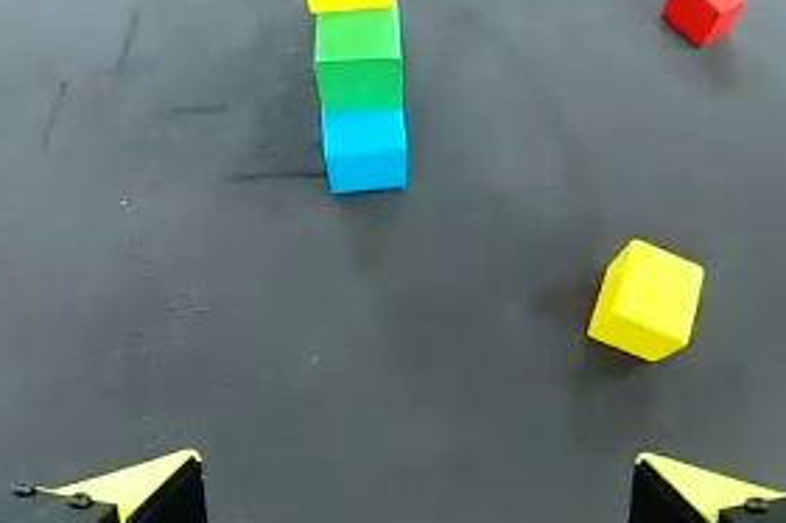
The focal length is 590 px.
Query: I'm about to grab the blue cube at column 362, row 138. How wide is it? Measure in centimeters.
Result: 3.0 centimeters
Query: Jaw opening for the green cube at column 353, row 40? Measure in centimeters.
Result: 2.9 centimeters
